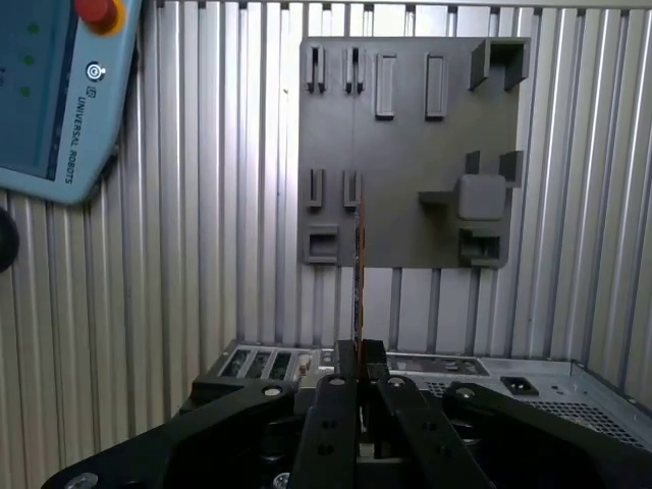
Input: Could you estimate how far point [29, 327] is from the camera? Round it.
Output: 42 cm.
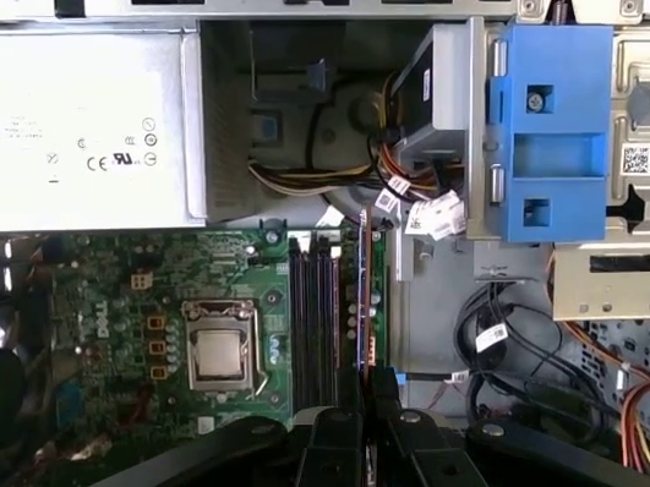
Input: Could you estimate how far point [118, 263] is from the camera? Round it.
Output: 34 cm.
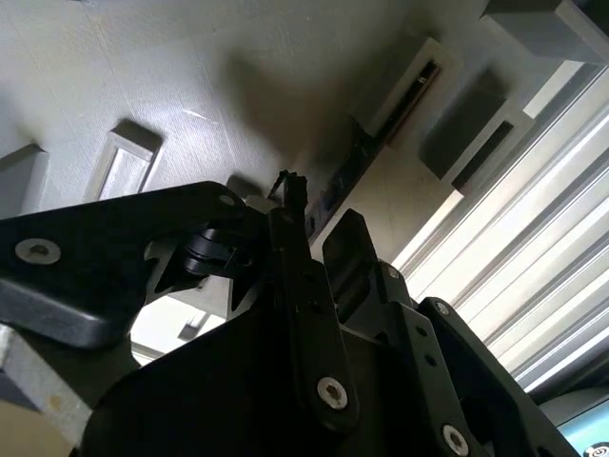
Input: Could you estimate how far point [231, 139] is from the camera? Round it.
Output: 15 cm.
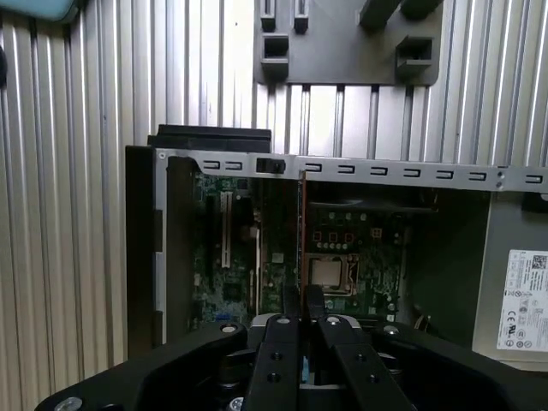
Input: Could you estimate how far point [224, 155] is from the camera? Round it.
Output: 23 cm.
